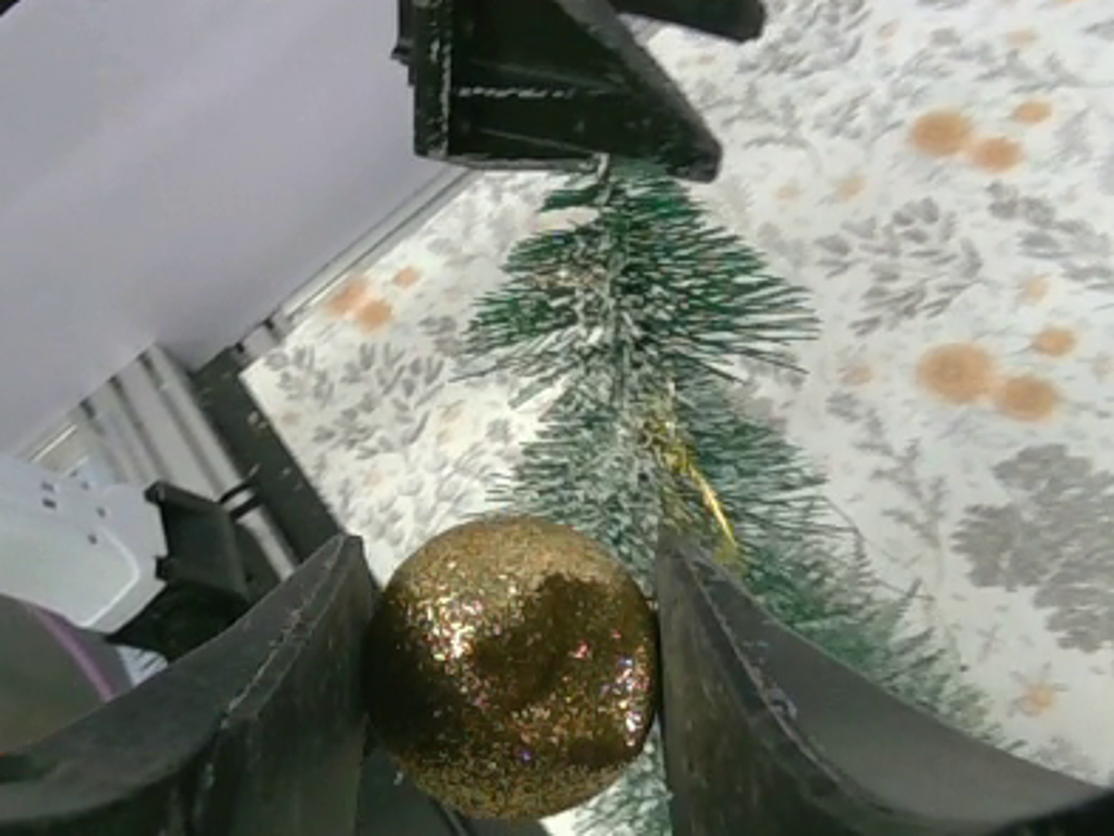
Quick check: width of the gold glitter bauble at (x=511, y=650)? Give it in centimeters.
Approximately 2.5 cm
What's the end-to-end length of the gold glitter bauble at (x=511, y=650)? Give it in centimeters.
Approximately 3.6 cm
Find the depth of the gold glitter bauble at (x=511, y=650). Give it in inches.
Approximately 5.0 in
